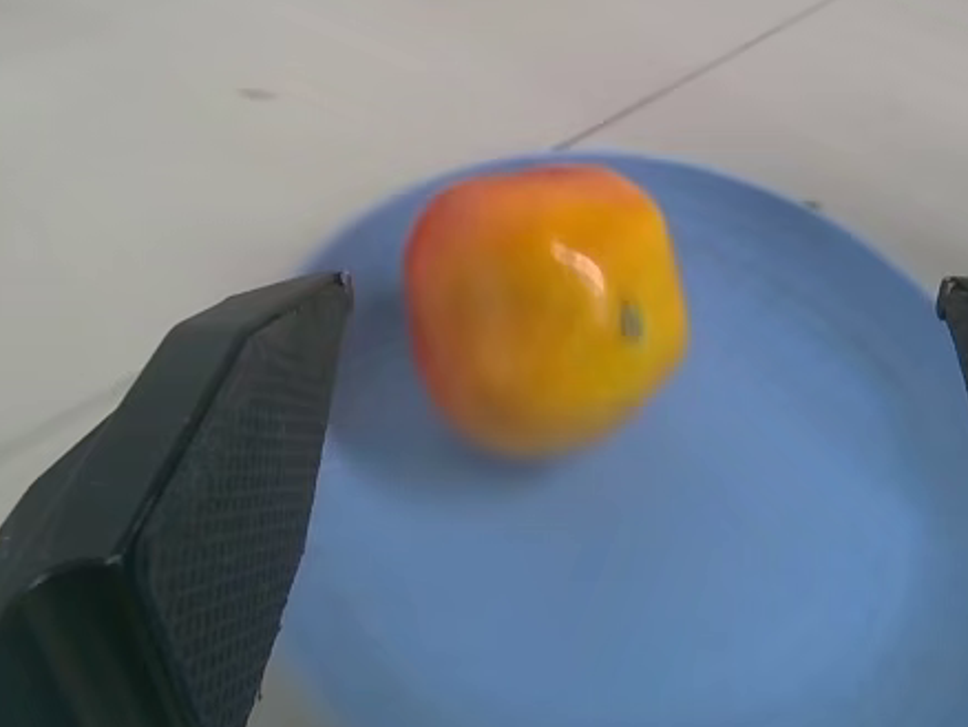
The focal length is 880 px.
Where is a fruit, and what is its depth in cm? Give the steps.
Location: (544, 301)
Opposite edges: (523, 171), (569, 448)
Apparent span = √((569 − 523)² + (448 − 171)²) = 281 px
True span ≈ 6.3 cm
Depth = focal length × true span ÷ apparent span = 880 × 6.3 ÷ 281 = 19.7 cm
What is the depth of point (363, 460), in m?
0.205
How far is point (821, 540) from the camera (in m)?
0.206
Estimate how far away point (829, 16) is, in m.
0.440
